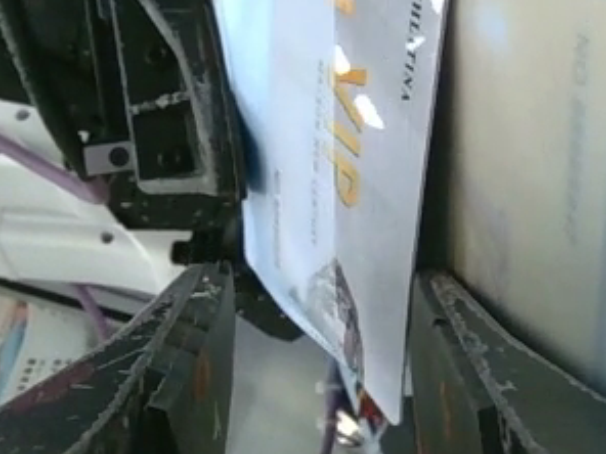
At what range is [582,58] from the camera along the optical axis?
0.095 meters

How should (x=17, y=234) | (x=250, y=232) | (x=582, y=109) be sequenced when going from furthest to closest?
(x=17, y=234)
(x=250, y=232)
(x=582, y=109)

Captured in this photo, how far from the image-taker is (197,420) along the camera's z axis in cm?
10.1

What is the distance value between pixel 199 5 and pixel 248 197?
0.180 feet

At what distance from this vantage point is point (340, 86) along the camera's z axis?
14.6 cm

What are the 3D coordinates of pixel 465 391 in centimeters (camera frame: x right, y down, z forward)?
(1.7, 1.7, 9.2)

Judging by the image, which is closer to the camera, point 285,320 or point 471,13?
point 471,13

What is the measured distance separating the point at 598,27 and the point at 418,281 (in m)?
0.053

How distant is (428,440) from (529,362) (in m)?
0.017

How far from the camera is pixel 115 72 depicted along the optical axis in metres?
0.268

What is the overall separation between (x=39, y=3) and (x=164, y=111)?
0.337 feet

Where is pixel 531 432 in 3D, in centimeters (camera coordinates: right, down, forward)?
(2.1, 1.8, 8.0)

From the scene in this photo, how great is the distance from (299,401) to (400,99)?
551 mm

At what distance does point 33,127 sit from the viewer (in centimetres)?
41.2

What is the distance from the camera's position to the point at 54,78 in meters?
0.328

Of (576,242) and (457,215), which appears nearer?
(576,242)

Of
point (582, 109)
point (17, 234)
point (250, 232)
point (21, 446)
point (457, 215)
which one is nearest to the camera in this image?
point (21, 446)

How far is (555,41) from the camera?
0.099 meters

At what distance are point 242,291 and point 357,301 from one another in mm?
322

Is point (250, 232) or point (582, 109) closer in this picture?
point (582, 109)

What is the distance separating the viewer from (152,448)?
3.25 inches

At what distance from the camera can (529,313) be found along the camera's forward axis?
0.386 ft

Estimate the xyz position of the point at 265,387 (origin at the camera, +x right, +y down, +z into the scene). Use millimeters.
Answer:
(-30, 129, 733)
